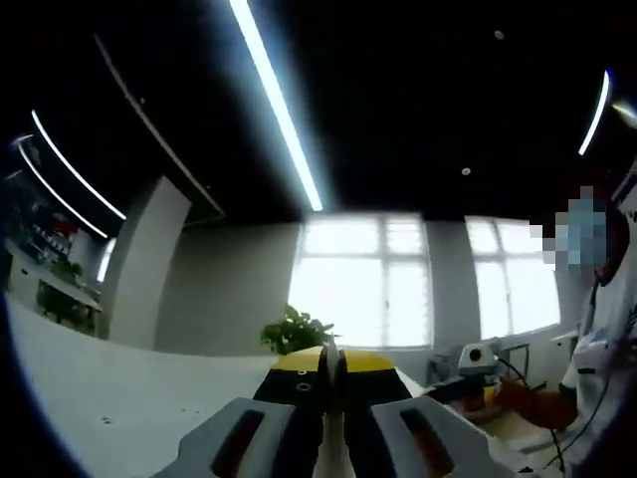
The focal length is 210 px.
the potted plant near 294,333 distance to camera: 90.2 cm.
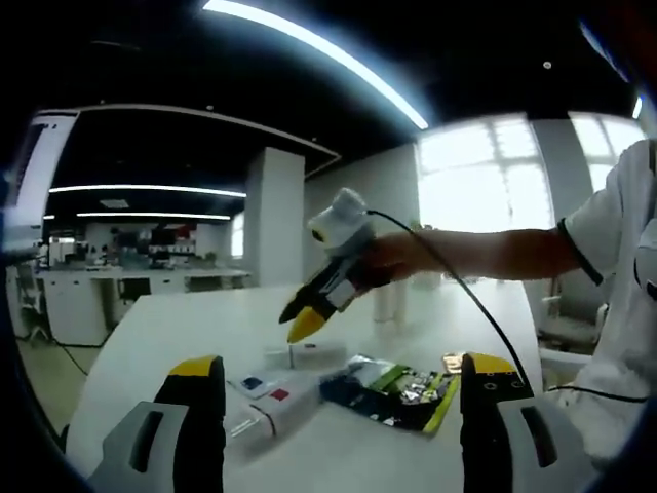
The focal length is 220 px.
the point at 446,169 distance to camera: 238.2 cm.
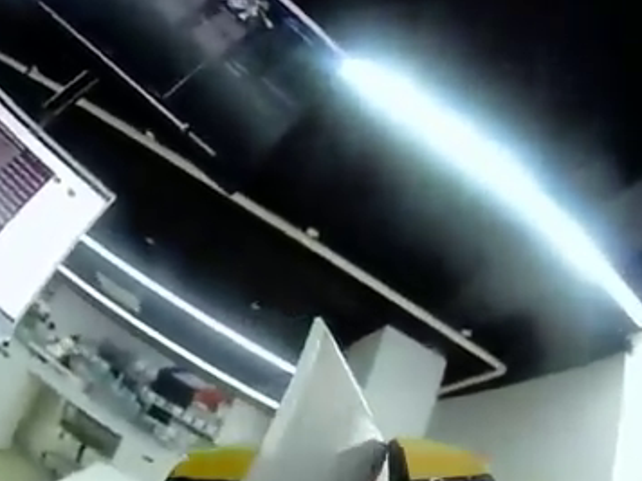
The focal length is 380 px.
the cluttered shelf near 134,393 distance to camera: 438.9 cm.
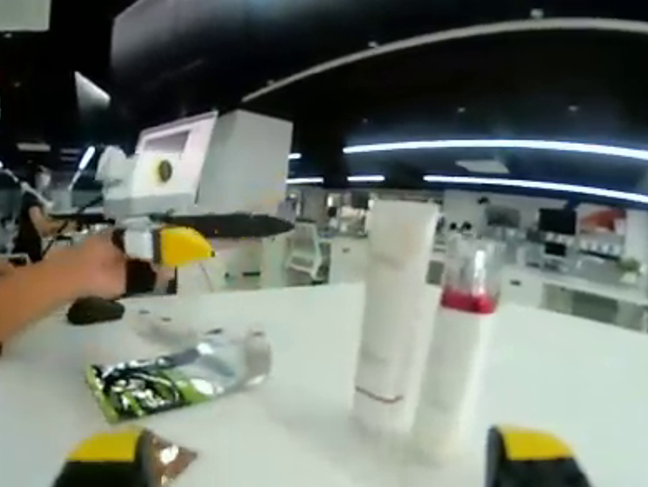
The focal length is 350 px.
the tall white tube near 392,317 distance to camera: 25.4 cm.
